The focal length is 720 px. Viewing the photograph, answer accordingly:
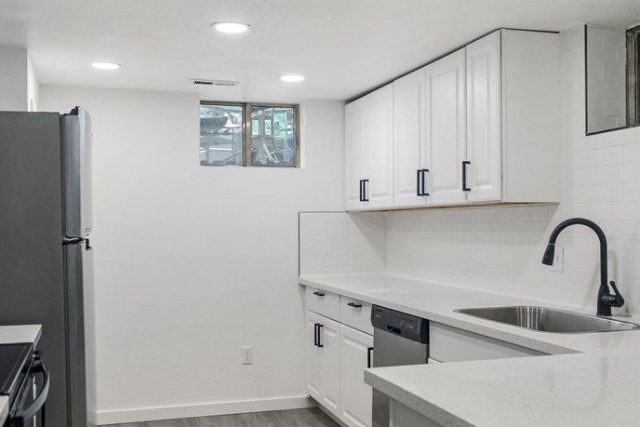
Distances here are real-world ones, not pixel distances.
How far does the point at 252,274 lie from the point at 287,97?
126 cm

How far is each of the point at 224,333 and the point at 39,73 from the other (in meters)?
2.02

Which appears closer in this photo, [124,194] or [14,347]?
[14,347]

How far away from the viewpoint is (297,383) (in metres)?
5.06

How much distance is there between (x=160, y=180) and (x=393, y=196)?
1609mm

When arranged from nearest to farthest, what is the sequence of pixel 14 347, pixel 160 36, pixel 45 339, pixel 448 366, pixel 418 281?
pixel 448 366 < pixel 14 347 < pixel 45 339 < pixel 160 36 < pixel 418 281

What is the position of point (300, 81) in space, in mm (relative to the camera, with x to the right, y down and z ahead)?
(-121, -812, 4423)

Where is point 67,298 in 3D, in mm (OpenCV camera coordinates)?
(-972, 327, 2794)

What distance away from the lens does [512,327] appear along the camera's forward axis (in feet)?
8.34

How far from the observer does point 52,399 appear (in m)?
2.79

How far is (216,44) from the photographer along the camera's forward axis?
141 inches

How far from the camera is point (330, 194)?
17.0 feet

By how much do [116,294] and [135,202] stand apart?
0.62 metres

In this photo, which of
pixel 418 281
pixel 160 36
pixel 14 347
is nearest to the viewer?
pixel 14 347

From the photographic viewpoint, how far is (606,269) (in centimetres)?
281

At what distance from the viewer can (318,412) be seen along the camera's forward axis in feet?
16.1

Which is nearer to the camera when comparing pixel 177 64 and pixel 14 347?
pixel 14 347

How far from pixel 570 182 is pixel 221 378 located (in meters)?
2.81

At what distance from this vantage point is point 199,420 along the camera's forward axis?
4.75 metres

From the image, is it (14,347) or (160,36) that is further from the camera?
(160,36)

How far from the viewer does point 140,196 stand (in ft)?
15.7

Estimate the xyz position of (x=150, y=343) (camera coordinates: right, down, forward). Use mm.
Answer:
(-1126, 866, 4789)

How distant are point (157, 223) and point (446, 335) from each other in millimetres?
2509
